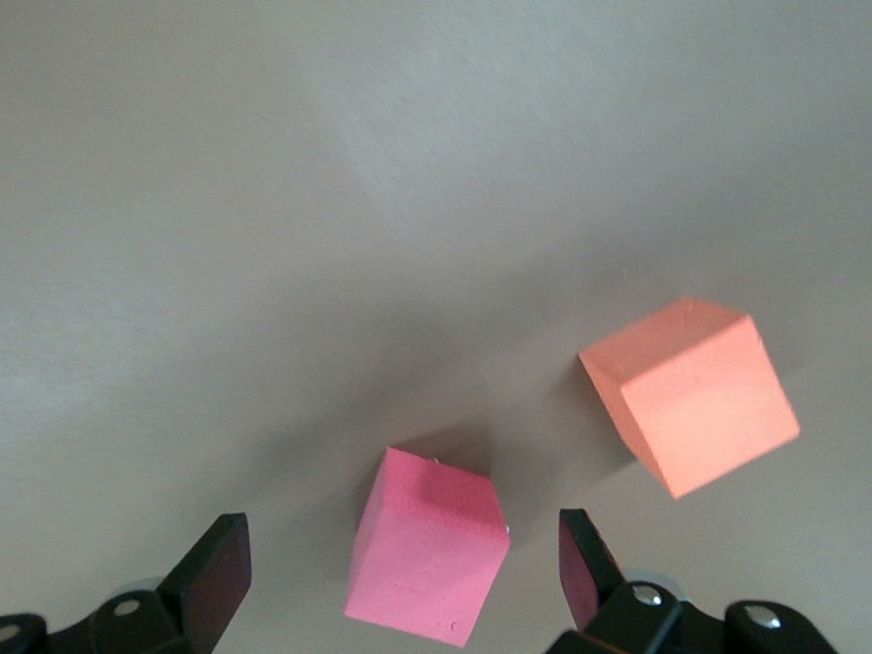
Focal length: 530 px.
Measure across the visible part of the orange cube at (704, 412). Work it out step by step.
Real size ~ 8.2 cm
Opposite edges: (653, 314), (733, 469)
Size in the image = sqrt((733 - 653)**2 + (469 - 314)**2) = 174 px
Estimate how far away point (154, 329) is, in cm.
26.2
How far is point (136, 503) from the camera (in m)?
0.283
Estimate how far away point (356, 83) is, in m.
0.242
